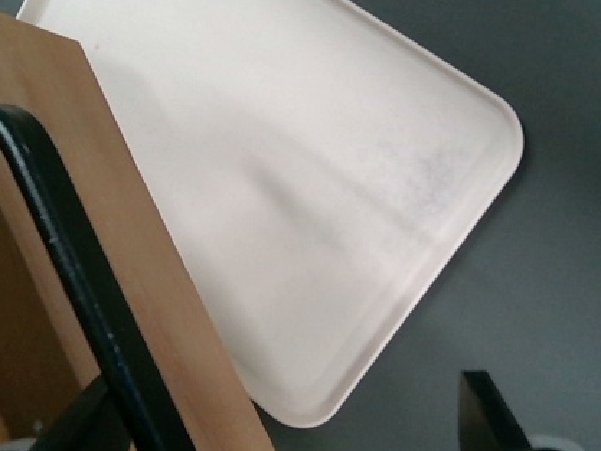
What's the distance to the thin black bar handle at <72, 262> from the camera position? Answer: About 5.1 in.
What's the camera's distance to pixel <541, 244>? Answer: 13.7 in, roughly.
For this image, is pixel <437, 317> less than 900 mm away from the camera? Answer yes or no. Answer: yes
